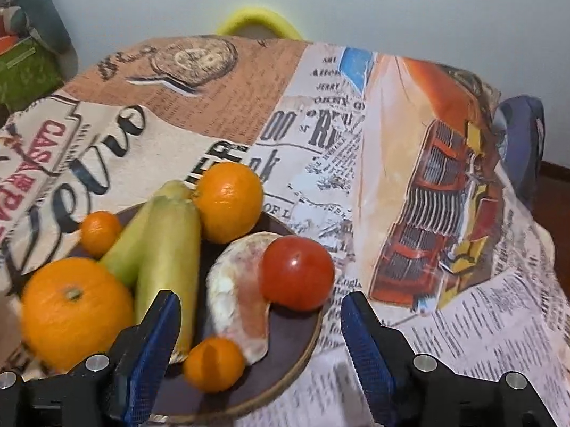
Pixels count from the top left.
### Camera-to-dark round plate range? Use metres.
roughly 0.188 m

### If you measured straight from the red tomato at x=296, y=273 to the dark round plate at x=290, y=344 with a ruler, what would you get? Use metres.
roughly 0.044 m

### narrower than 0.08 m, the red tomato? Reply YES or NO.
YES

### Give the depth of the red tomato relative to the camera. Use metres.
roughly 0.192 m

